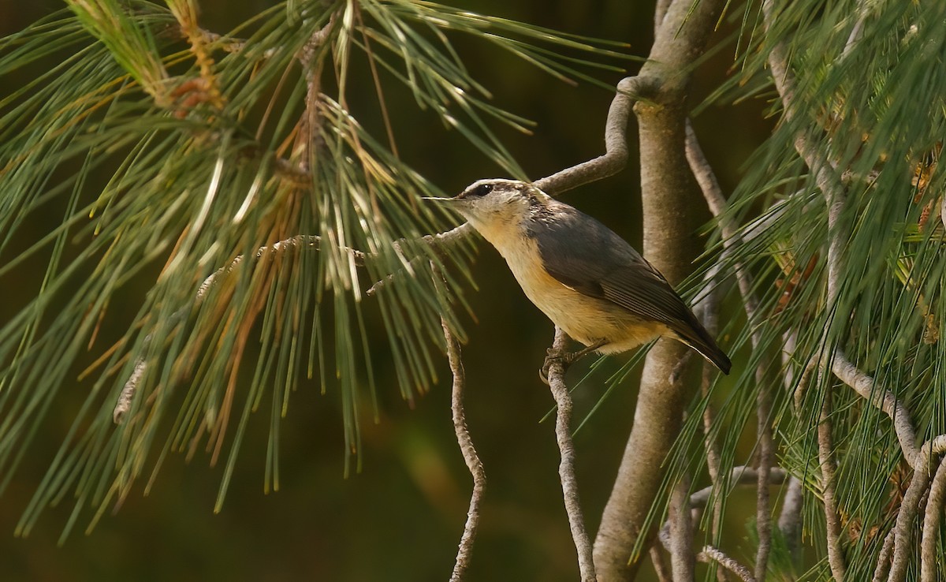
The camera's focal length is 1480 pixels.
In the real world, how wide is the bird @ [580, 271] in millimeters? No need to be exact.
35 mm
